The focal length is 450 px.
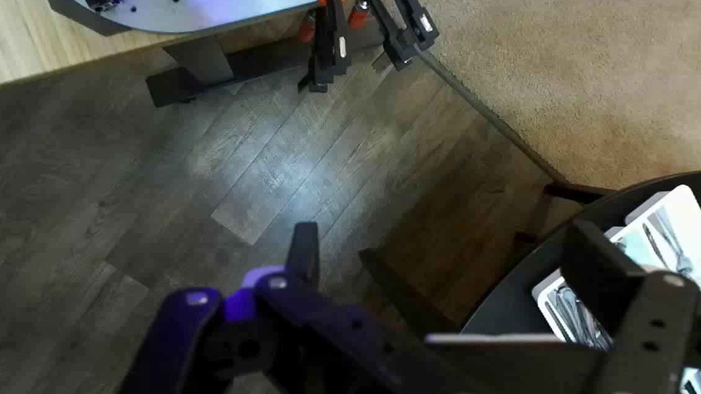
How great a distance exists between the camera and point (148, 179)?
124.5cm

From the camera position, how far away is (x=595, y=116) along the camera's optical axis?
1408mm

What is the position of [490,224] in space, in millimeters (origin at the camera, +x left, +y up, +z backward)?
(-449, -87, -1437)

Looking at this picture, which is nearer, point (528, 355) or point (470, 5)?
point (528, 355)

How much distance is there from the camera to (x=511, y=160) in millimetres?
1421

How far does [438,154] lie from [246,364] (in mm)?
1314

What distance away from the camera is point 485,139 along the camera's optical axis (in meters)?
1.40

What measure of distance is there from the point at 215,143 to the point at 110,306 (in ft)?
1.76

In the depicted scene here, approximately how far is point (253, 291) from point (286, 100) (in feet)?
4.02

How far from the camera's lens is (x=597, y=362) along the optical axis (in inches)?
3.51

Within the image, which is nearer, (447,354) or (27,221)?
(447,354)

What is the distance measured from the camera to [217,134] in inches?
49.86

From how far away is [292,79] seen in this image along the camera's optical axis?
128.7 cm

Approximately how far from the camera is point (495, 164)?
4.645 ft

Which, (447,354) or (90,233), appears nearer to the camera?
(447,354)

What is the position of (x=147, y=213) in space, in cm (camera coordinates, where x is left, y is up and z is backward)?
(55.8, -4.4, -125.6)

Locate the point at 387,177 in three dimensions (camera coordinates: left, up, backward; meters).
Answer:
(-0.111, 0.058, -1.366)

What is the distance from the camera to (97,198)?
1.23 metres

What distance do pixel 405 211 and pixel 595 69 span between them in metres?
0.73

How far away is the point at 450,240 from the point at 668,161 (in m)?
0.78

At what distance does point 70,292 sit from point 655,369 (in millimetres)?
1440
